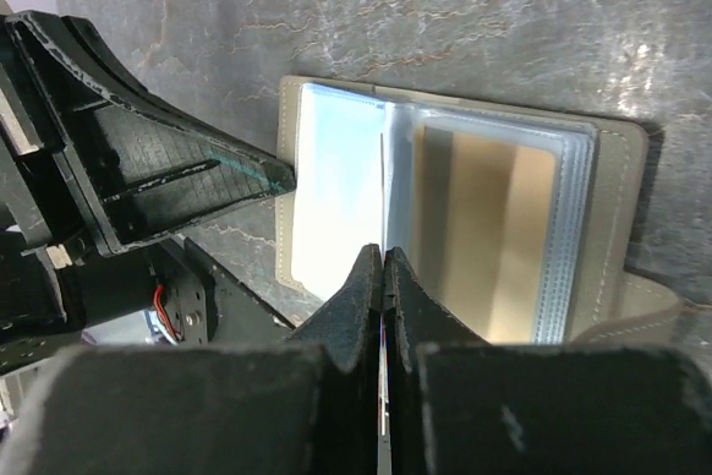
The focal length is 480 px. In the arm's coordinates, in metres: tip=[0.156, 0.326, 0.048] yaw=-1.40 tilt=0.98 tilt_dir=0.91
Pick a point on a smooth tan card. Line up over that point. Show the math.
Smooth tan card: pixel (482, 202)
Going straight down, the gripper lands at: (445, 236)
Offset right in the image ≈ 0.016 m
Offset up in the image ≈ 0.016 m
Image right, in the arm's axes = (cos(yaw), sin(yaw)) = (cos(-1.40), sin(-1.40)) = (0.170, -0.985)
Image up, in the arm's axes = (-sin(yaw), cos(yaw)) = (0.985, 0.170)
Move = offset right · image right + offset up · image up = 0.016 · (0.170, -0.985) + 0.016 · (0.985, 0.170) = (0.018, -0.013) m
New position = tip + move = (0.156, 0.326) + (0.018, -0.013) = (0.174, 0.313) m
Distance to move = √(0.018² + (-0.013)²) = 0.022 m
Already lined up (within 0.02 m)? 0.022 ≥ 0.02, so no
